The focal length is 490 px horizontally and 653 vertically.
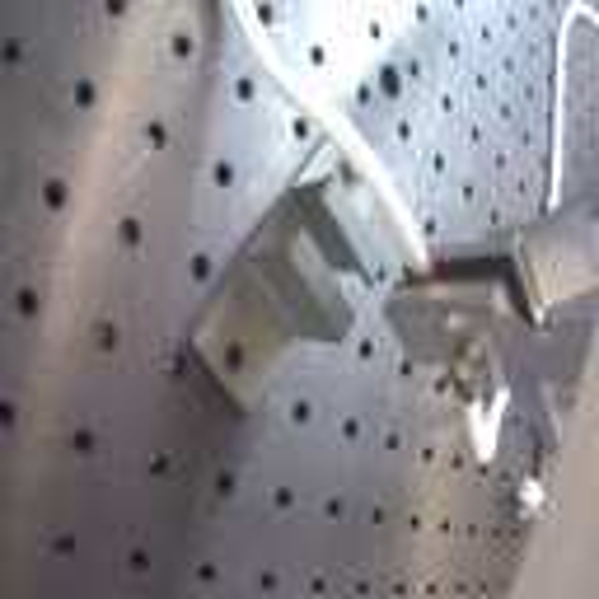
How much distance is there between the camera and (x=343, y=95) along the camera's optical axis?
184mm

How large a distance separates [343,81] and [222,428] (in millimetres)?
108

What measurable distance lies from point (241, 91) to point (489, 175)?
0.453 ft

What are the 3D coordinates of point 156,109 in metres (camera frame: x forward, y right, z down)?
(0.142, -0.045, -0.045)

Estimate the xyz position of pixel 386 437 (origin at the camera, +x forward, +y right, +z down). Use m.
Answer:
(0.200, 0.034, 0.042)

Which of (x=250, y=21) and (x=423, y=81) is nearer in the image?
(x=250, y=21)

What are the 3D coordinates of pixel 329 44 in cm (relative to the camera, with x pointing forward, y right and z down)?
(18.0, 1.0, -7.5)

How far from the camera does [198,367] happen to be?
0.15m

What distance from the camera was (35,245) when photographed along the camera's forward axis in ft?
0.40

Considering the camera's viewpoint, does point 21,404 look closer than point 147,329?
Yes

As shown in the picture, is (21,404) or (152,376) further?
(152,376)

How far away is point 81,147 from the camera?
5.08 inches

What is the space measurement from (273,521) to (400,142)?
12.5cm

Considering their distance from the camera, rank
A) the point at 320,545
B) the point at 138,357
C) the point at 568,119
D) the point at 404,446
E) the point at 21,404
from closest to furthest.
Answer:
the point at 21,404 → the point at 138,357 → the point at 320,545 → the point at 404,446 → the point at 568,119

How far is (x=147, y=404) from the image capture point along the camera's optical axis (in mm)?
143

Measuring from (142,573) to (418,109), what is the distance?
0.582ft

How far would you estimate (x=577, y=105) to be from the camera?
31.0 cm

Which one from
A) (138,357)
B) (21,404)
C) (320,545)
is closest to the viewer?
(21,404)

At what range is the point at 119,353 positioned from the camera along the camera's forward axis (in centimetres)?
13.7

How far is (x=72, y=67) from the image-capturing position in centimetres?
12.6

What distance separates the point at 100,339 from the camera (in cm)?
14.5

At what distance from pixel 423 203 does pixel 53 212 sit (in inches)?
5.90

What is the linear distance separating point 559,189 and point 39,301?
0.30 meters
